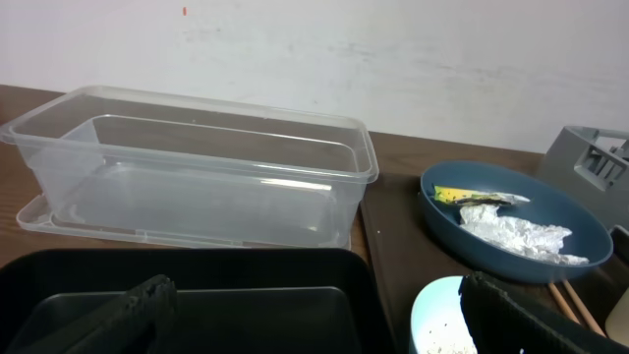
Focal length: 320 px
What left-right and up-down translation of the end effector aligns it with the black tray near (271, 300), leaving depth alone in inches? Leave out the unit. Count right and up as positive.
-1.5, -5.6
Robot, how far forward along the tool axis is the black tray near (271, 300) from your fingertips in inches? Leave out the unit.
5.0
